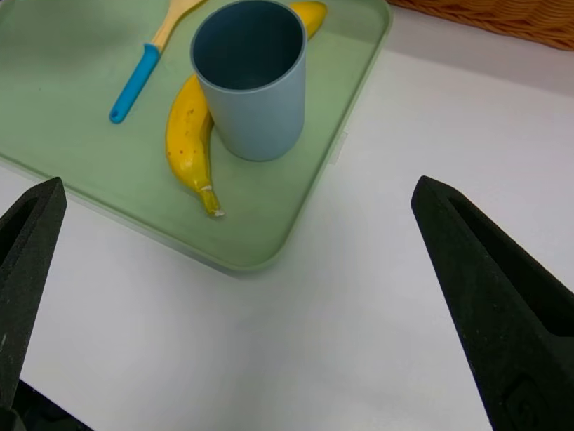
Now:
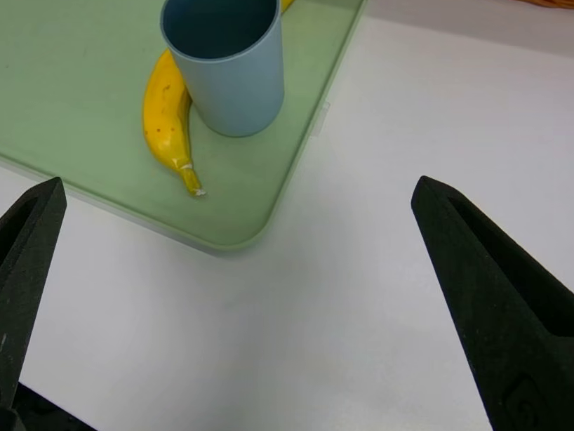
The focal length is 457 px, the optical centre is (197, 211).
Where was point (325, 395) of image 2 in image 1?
[334, 418]
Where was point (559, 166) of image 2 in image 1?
[570, 204]
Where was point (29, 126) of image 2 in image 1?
[54, 140]
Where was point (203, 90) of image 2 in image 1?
[227, 116]
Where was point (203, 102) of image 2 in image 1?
[226, 127]
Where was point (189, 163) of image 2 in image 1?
[209, 185]
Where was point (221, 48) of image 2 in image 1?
[247, 80]
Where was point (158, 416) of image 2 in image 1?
[169, 430]
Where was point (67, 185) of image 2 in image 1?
[90, 200]
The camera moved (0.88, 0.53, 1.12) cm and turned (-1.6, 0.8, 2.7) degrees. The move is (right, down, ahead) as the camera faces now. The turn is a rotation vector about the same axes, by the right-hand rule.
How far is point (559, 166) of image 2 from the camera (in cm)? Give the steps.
Match in image 1: (570, 204)
Lens distortion: small
Without the rotation = (570, 204) rotated by (1.6, -0.8, -2.7) degrees = (559, 174)
Disparity in y = 174 - 166 = 8 px, too small to triangulate
Depth: about 29.6 cm
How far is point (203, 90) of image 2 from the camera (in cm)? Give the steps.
Match in image 1: (227, 116)
Lens distortion: small
Without the rotation = (227, 116) rotated by (1.6, -0.8, -2.7) degrees = (216, 102)
Disparity in x = 216 - 203 = 13 px
Pixels from centre = 216 - 197 = 19 px
Depth = (focal length * move right - pixels from centre * move ahead) / disparity = (457 * 0.88 - 19 * 1.12) / 13 = (402.16 - 21.28) / 13 = 380.88 / 13 = 29.3 cm
